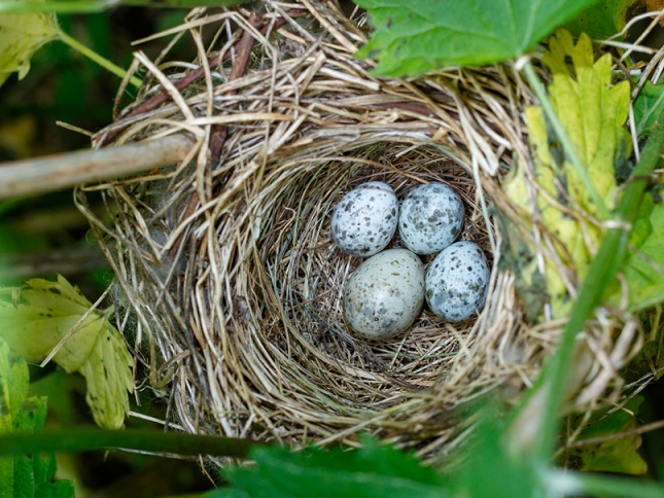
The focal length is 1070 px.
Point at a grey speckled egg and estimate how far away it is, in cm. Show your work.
Location: (384, 294)
Opposite edges: (357, 334), (412, 253)
Size in pixels = √((412 - 357)² + (334 - 253)²) = 98 px
Physical size ≈ 2.6 cm
Distance from the camera = focal length · physical size / size in pixels = 1070 · 2.6 / 98 = 28.4 cm
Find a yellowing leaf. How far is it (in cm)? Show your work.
Location: (561, 180)
Opposite edges: (553, 314), (590, 40)
Size in pixels = √((590 - 553)² + (314 - 40)²) = 276 px
Physical size ≈ 5.6 cm
Distance from the camera = focal length · physical size / size in pixels = 1070 · 5.6 / 276 = 21.7 cm
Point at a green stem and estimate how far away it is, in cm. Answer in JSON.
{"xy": [608, 257], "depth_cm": 20.2}
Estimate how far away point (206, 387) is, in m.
0.25
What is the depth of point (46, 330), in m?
0.26
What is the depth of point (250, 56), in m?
0.24
